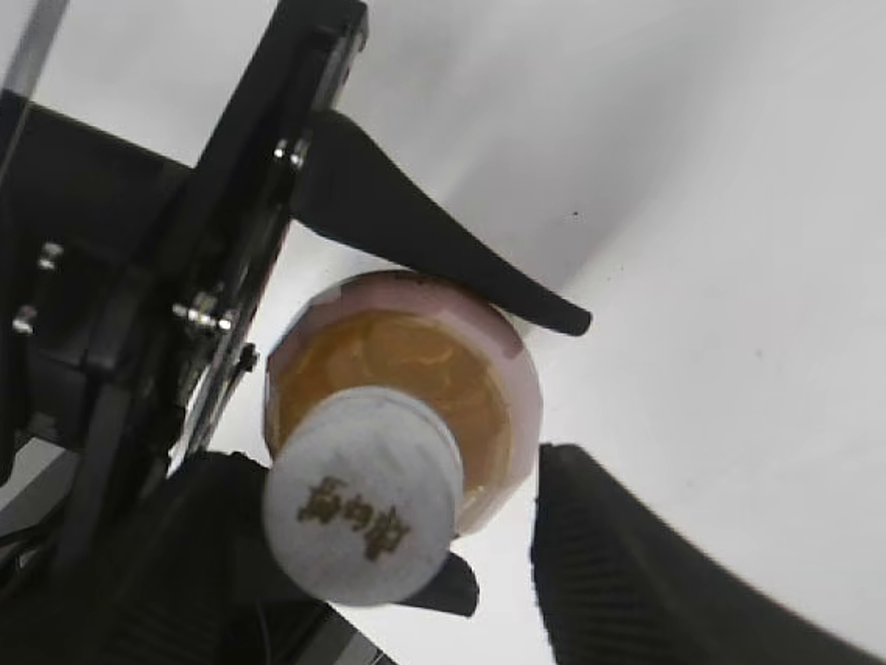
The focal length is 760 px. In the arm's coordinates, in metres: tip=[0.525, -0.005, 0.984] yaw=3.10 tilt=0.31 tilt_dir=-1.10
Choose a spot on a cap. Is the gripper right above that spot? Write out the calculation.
Cap: at (363, 496)
Spot straight below the gripper: (384, 505)
Error right in the image ≈ 0.000 m
Error up in the image ≈ 0.008 m
Image right, in the arm's axes = (cos(yaw), sin(yaw)) = (cos(3.10), sin(3.10)) = (-0.999, 0.042)
Image up, in the arm's axes = (-sin(yaw), cos(yaw)) = (-0.042, -0.999)
Move = error right × image right + error up × image up = 0.000 × (-0.999, 0.042) + 0.008 × (-0.042, -0.999) = (0.000, -0.008) m
New position = tip + move = (0.525, -0.005) + (0.000, -0.008) = (0.525, -0.013) m
Distance to move = √(0.000² + (-0.008)²) = 0.008 m
Lined up (within 0.02 m)? 0.008 < 0.02, so yes
